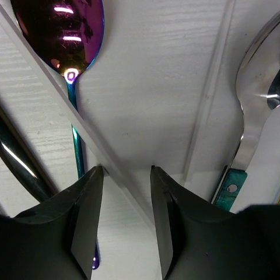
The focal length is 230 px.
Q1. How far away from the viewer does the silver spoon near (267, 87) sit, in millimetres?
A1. Roughly 112 mm

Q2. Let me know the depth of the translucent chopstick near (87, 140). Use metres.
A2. Roughly 0.138 m

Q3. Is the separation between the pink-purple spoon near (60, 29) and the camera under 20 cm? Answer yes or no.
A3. Yes

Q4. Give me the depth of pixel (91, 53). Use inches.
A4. Roughly 4.4 in

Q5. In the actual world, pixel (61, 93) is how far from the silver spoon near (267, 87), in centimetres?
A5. Roughly 10.5 cm

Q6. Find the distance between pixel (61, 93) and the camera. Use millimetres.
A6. Roughly 124 mm

